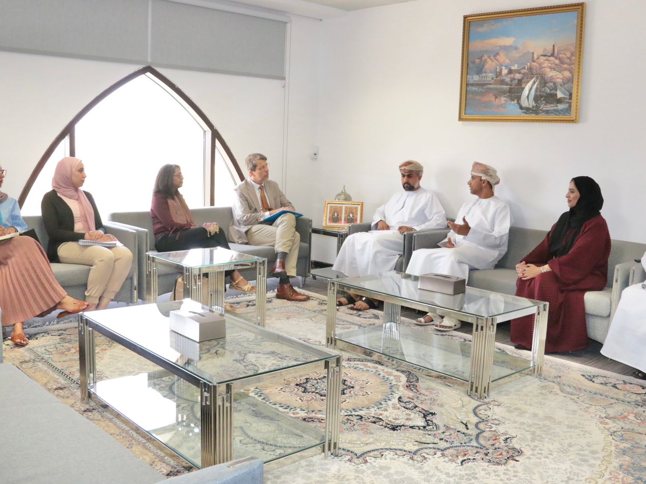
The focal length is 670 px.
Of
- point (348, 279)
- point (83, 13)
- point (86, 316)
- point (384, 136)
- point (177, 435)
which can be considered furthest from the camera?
point (384, 136)

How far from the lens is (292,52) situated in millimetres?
7559

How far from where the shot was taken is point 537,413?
3575 millimetres

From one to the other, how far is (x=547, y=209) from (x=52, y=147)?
440cm

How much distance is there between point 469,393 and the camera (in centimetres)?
384

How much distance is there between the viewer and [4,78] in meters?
5.66

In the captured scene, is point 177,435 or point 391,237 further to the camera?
point 391,237

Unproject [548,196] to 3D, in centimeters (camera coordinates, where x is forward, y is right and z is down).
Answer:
(583, 199, -40)

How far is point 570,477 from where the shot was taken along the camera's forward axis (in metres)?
2.85

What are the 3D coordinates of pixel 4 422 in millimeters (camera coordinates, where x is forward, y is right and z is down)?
(2276, -1062, 604)

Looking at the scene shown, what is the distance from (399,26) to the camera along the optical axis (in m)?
6.95

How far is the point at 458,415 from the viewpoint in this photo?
353cm

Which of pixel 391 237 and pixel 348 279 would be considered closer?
pixel 348 279

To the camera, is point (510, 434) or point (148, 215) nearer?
point (510, 434)

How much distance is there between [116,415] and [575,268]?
10.8 feet

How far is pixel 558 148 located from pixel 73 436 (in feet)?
15.6

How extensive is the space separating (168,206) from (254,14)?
2473 mm

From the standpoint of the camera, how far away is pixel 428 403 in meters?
3.70

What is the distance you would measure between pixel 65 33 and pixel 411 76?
10.8 ft

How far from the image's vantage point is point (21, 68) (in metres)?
5.73

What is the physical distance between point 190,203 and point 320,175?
1578 mm

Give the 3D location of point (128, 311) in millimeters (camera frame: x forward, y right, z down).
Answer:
(3728, -1067, 384)

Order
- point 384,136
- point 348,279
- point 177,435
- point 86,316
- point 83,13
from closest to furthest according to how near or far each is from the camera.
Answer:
point 177,435
point 86,316
point 348,279
point 83,13
point 384,136
